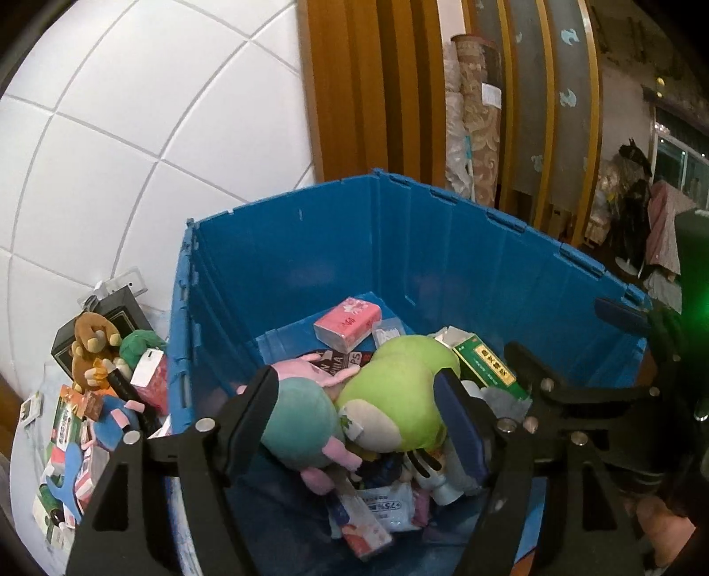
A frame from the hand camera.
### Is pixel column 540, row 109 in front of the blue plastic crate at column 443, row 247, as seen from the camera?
No

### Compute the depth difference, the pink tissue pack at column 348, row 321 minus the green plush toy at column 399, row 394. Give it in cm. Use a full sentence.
The front-to-back separation from the green plush toy at column 399, row 394 back to the pink tissue pack at column 348, row 321 is 26.9cm.

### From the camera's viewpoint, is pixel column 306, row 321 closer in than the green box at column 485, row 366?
No

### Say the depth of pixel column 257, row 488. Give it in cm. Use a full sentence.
The camera's distance to pixel column 257, row 488 comes out to 14.2cm.

